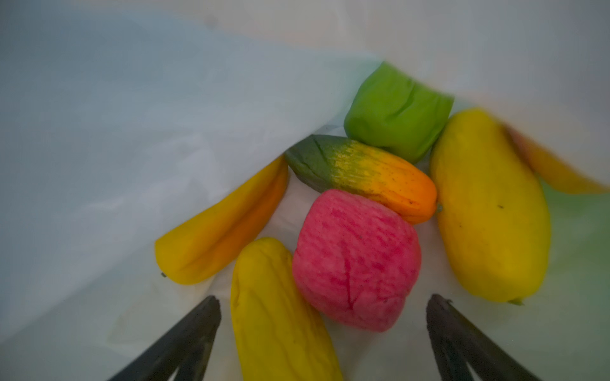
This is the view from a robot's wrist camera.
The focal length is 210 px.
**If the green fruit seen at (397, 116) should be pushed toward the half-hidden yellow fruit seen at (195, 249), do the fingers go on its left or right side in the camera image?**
right

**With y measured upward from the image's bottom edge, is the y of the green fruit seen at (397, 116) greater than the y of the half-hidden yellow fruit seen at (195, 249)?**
yes

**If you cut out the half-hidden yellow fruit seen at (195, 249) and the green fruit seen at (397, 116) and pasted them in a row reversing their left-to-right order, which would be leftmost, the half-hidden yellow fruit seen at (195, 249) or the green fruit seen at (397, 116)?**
the green fruit

